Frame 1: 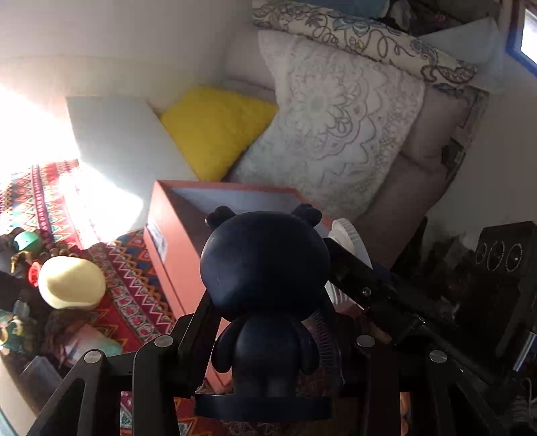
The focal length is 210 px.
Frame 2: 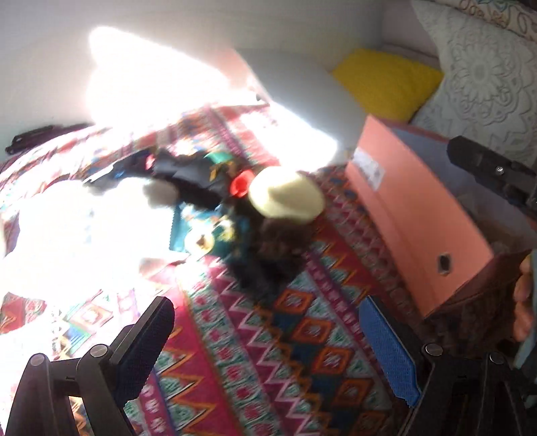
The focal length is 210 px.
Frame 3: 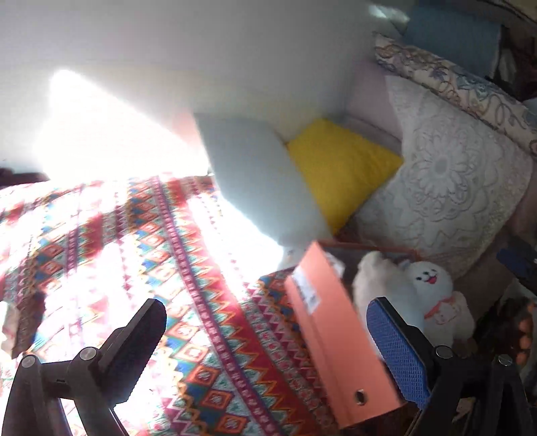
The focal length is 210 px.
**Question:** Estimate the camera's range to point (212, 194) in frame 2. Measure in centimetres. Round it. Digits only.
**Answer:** 25

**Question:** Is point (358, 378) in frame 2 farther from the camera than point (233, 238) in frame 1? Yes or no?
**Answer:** Yes.

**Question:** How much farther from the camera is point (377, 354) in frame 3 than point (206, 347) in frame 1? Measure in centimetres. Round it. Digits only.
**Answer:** 11

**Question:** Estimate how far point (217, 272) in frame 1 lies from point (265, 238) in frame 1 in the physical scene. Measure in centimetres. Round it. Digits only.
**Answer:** 3

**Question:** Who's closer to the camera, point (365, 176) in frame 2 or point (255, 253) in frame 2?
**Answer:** point (255, 253) in frame 2

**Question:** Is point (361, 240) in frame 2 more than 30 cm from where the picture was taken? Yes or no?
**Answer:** No.

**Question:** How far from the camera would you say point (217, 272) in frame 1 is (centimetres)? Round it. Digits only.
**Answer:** 9

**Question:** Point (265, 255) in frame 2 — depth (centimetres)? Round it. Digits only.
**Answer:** 20

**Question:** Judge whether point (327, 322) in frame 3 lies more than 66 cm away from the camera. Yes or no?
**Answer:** No.

